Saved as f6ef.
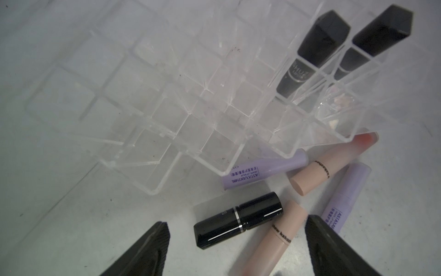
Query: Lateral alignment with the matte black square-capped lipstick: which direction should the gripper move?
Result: right
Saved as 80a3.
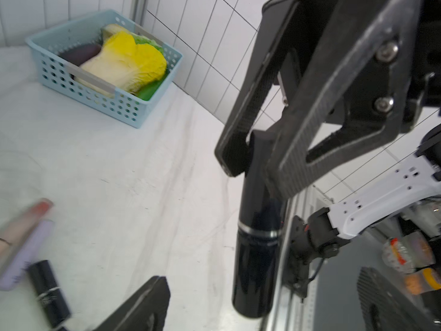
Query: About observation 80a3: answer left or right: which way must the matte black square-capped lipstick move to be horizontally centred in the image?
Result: right
